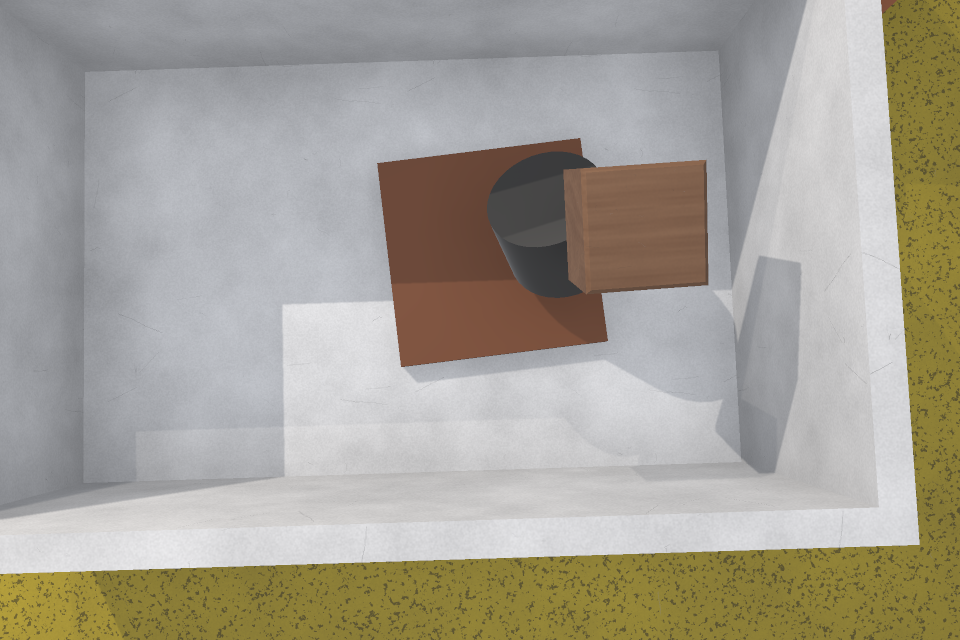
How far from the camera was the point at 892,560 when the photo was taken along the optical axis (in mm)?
335

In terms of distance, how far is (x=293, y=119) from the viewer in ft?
1.137

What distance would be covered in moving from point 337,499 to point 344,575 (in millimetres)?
85

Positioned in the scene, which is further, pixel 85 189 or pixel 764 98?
pixel 85 189

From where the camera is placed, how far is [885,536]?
218 millimetres

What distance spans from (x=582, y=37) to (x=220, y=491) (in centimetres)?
23.2

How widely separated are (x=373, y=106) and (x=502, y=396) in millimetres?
139

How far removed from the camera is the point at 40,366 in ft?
1.004

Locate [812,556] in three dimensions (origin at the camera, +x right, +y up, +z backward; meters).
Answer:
(0.141, -0.100, -0.335)

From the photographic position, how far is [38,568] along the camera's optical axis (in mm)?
218

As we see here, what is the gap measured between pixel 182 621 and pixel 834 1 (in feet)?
1.100

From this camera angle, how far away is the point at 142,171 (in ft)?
1.133

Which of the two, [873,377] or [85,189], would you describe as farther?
[85,189]

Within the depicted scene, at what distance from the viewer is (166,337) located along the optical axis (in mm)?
340

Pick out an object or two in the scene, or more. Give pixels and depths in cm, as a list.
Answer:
- tile (468, 264): 33.4 cm

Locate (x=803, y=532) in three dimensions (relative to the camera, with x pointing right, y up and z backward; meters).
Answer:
(0.089, -0.058, -0.218)

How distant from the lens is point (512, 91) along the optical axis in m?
0.347

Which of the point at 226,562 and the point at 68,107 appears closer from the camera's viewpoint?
the point at 226,562
